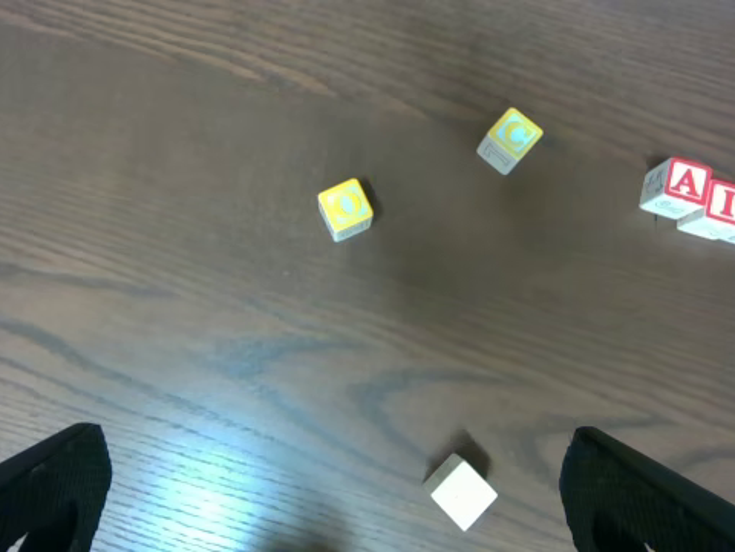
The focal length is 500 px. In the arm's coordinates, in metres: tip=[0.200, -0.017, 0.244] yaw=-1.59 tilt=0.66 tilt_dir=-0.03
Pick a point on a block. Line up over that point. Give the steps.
Block: at (461, 492)
Going straight down, the gripper lands at: (325, 399)
Offset right in the picture ~ 0.085 m
Offset up in the picture ~ -0.055 m
Picture right, in the arm's axes = (cos(yaw), sin(yaw)) = (cos(-1.59), sin(-1.59)) = (-0.019, -1.000)
Picture up, in the arm's axes = (-sin(yaw), cos(yaw)) = (1.000, -0.019)
Move = offset right * picture right + offset up * picture up = 0.085 * (-0.019, -1.000) + (-0.055) * (1.000, -0.019) = (-0.057, -0.084) m
Goal = tip + move = (0.200, -0.017) + (-0.057, -0.084) = (0.143, -0.101) m
Distance to move = sqrt((-0.057)**2 + (-0.084)**2) = 0.102 m
Lined up before the move (within 0.02 m)? 0.102 >= 0.02, so no
